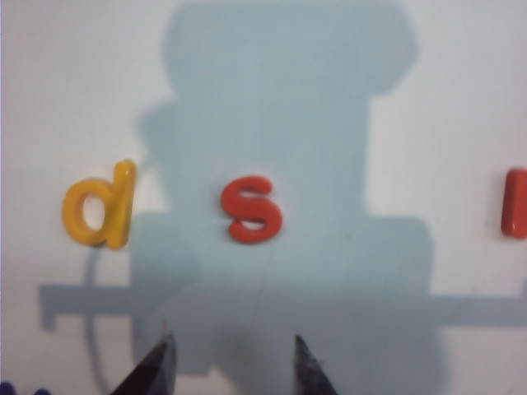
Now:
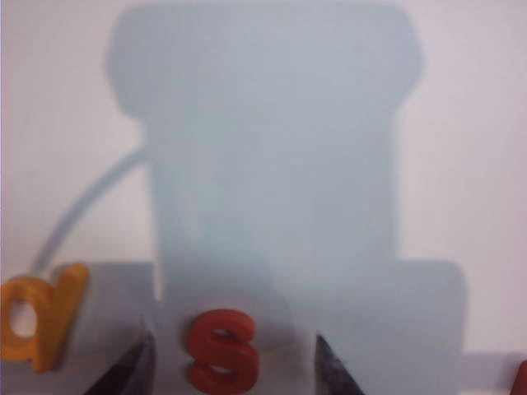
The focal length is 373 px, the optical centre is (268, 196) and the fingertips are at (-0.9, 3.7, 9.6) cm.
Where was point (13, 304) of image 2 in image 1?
[83, 200]
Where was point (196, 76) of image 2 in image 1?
out of view
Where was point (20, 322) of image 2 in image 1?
[91, 214]
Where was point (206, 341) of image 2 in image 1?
[237, 198]
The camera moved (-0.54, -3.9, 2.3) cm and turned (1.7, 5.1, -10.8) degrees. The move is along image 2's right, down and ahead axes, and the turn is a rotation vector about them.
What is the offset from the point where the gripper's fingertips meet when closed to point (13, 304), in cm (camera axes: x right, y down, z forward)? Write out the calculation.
In image 1: (83, 200)
Lens distortion: small
With the camera's turn undone = (83, 200) rotated by (-1.7, -5.1, 10.8) degrees = (42, 172)
Parallax in y = 172 - 304 = -132 px
Pixels from centre = 172 - 196 = -24 px
Depth = (focal length × move down - pixels from centre × move ahead) / parallax = (373 × (-3.9) - (-24) × 2.3) / (-132) = (-1454.7 - (-55.2)) / (-132) = -1399.5 / (-132) = 10.6 cm
Right of the camera = (x - centre x) × depth / focal length = (13 - 268) × 10.6 / 373 = -7.2 cm
Down from the camera = (y - centre y) × depth / focal length = (304 - 196) × 10.6 / 373 = 3.1 cm
Offset = (right, down, depth) - fingertips = (-7.2, 3.1, 10.6) - (-0.9, 3.7, 9.6) = (-6.3, -0.6, 1.0) cm
Between the fingers? no
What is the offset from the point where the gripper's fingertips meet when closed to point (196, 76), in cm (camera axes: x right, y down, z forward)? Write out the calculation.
In image 1: out of view, so can't triangulate
Depth ≈ 10.0 cm
Right of the camera = (x - centre x) × depth / focal length = (196 - 268) × 10.0 / 373 = -1.9 cm
Down from the camera = (y - centre y) × depth / focal length = (76 - 196) × 10.0 / 373 = -3.2 cm
Offset = (right, down, depth) - fingertips = (-1.9, -3.2, 10.0) - (-0.9, 3.7, 9.6) = (-1.0, -6.9, 0.4) cm
Between the fingers? no
